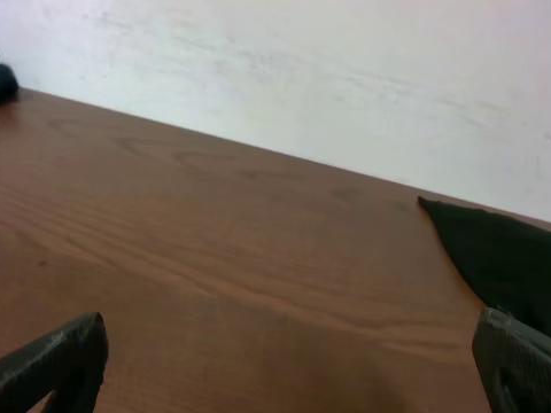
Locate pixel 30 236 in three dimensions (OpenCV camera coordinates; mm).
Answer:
(-230, 28, 355)

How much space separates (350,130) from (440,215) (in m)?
0.187

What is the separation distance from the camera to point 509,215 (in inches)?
22.84

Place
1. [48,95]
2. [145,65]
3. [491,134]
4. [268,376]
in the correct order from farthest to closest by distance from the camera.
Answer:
[48,95] → [145,65] → [491,134] → [268,376]

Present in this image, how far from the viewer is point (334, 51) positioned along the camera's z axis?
1.760 ft

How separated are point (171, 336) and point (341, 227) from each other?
0.814ft

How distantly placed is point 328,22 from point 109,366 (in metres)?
0.492

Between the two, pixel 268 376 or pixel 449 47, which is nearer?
pixel 268 376

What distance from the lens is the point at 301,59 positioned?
0.551m

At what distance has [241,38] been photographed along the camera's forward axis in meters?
0.555

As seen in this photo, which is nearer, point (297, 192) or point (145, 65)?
point (297, 192)

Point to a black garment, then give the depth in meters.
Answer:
[549,281], 0.423 meters

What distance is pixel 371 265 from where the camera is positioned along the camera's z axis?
407mm

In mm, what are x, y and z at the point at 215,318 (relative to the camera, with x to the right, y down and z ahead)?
(-49, 93, 310)

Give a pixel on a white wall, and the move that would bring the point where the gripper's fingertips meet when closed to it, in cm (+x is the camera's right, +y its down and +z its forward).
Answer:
(382, 80), offset (15.5, -21.9, 44.6)

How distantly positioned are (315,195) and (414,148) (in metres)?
0.189

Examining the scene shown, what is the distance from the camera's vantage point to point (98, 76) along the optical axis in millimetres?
632

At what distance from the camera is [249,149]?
618mm

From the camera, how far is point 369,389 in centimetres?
27.7
